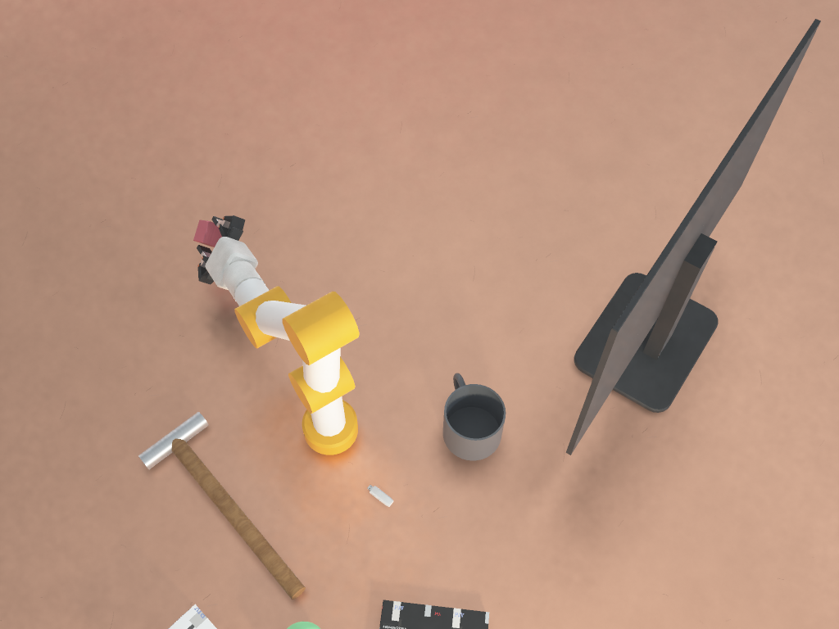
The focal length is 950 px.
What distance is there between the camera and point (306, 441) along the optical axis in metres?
1.452

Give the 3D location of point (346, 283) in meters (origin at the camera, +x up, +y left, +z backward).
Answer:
(0.052, 0.125, -1.607)

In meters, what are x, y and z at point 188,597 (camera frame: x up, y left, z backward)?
(-0.401, 0.327, -1.342)

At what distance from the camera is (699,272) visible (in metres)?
1.309

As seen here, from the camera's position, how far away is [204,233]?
1521mm

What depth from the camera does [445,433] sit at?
1433 mm

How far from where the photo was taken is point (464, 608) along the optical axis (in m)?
1.336

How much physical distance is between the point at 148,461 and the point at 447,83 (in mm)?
914

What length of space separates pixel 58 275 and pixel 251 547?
0.604 meters

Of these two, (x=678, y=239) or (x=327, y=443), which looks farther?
(x=327, y=443)

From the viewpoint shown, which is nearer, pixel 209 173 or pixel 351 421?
pixel 351 421

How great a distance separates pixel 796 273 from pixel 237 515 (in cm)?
101.1

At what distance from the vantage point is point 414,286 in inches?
63.20

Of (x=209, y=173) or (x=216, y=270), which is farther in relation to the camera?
(x=209, y=173)

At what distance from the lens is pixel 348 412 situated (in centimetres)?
144.9

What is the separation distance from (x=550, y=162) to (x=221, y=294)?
64.2 centimetres

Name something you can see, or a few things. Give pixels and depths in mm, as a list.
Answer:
- hammer (221,499): 1388 mm
- block (207,233): 1521 mm

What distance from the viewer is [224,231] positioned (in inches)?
58.66
